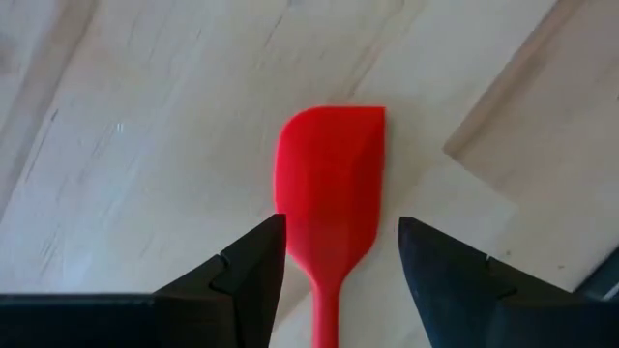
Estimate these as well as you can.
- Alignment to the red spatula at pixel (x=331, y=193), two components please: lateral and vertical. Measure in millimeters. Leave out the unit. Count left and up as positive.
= [3, 12]
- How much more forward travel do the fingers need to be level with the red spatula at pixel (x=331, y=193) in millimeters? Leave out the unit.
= 6
